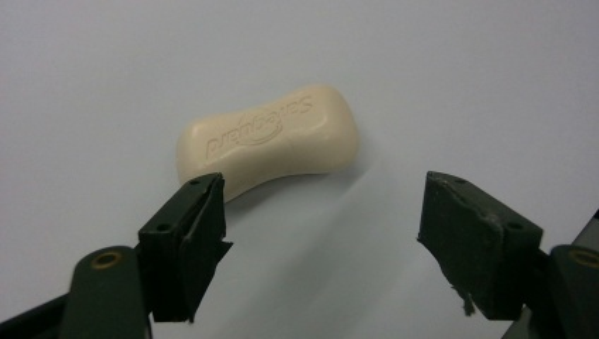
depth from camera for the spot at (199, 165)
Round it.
16 centimetres

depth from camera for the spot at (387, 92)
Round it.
19 centimetres

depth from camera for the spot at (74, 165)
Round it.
21 centimetres

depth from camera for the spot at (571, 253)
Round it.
6 centimetres

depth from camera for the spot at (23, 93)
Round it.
25 centimetres

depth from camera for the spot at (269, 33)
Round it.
23 centimetres

